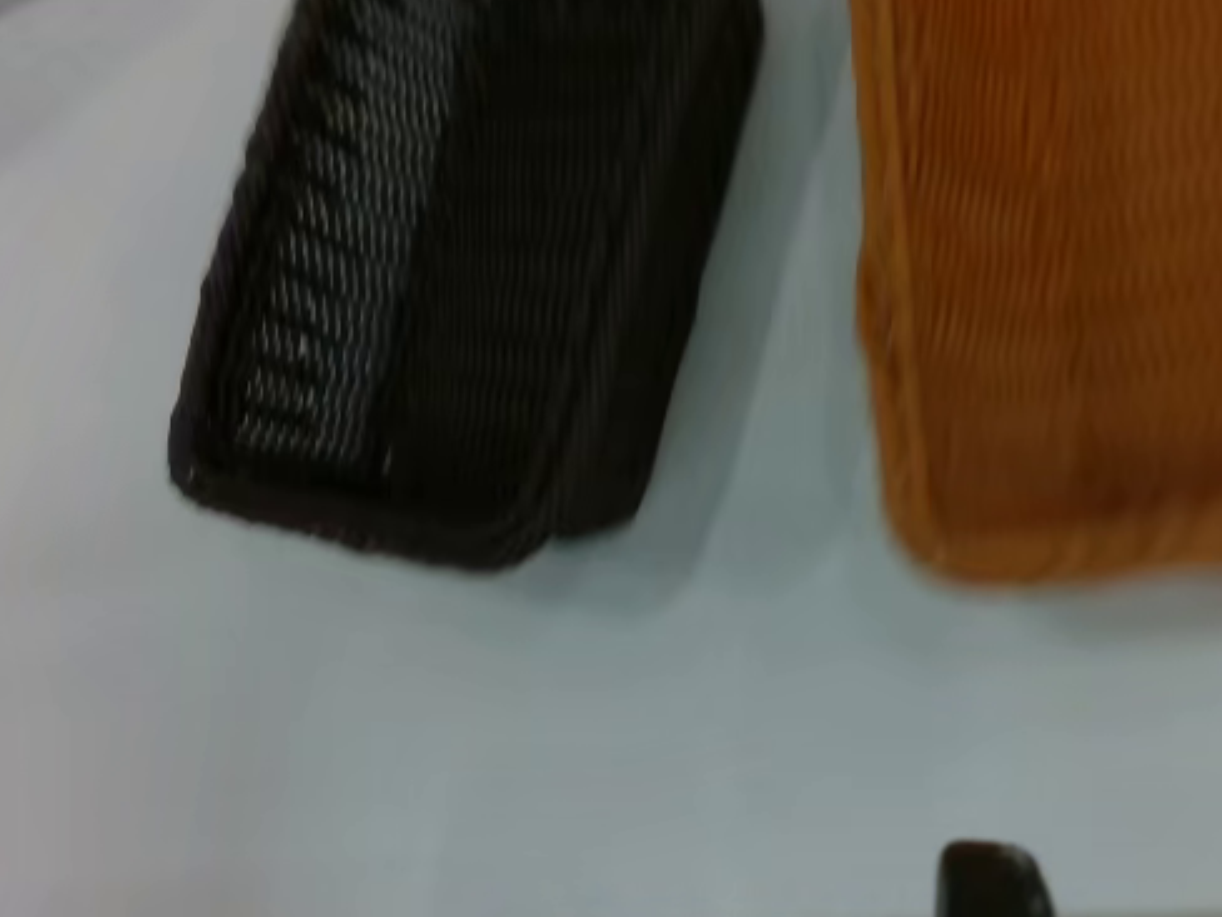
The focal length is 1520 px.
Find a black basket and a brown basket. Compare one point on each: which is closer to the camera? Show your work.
Black basket: at (472, 246), depth ≈ 66.9 cm
Brown basket: at (1198, 221), depth ≈ 50.3 cm
Compare the depths: 50.3 < 66.9
Answer: brown basket
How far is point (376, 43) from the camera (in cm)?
64.5
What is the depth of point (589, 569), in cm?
60.6
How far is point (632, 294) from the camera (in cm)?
52.1
